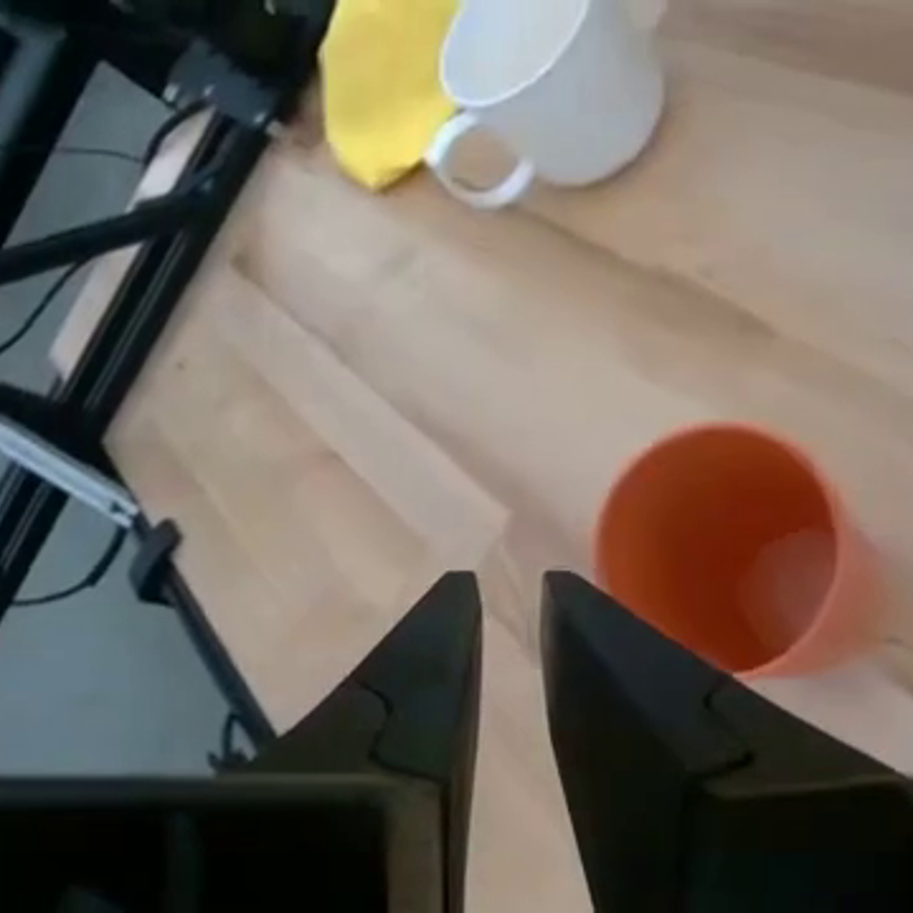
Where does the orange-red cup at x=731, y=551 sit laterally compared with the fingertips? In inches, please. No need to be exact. 4 inches to the right
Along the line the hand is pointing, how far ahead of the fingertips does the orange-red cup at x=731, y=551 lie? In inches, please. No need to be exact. Around 8 inches
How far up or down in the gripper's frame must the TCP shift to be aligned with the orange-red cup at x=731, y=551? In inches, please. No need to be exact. 4 inches down
